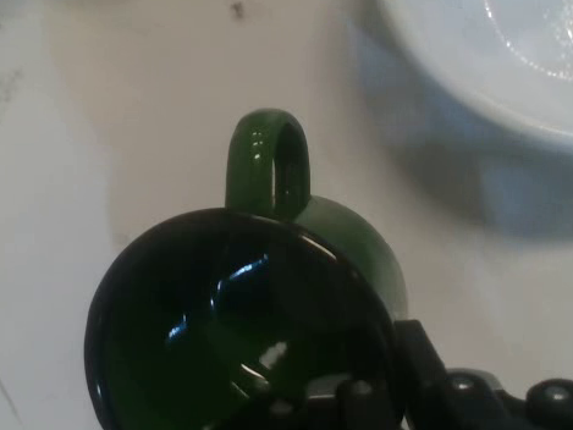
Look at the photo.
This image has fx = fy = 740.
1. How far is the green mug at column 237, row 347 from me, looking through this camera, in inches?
approx. 9.0 in
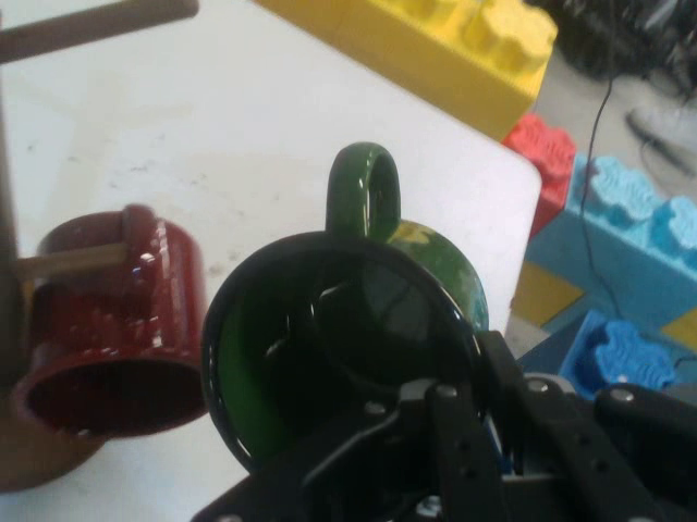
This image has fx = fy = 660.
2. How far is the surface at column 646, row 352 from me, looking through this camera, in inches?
approx. 34.5 in
